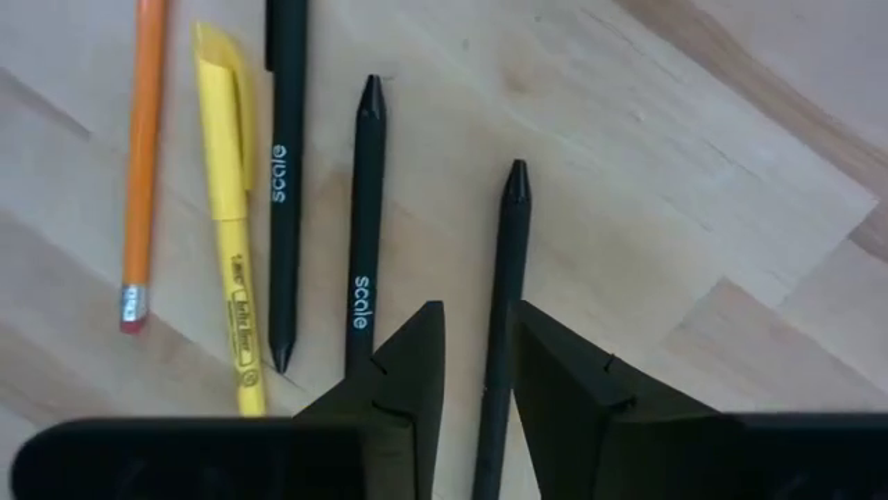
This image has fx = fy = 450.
Laterally, the yellow pen located at (231,306) lies away from the gripper tips by 8 cm to the left.
The TCP, moving up or down in the tool frame to center on the orange pencil located at (142,153), needs to go 3 cm up.
Only counting the approach direction, the yellow pen located at (231,306) is forward of the fingertip plane by 4 cm.
Along the gripper's pointing direction, the orange pencil located at (142,153) lies ahead of the fingertips by 6 cm.
With respect to the fingers, the orange pencil located at (142,153) is located on the left.
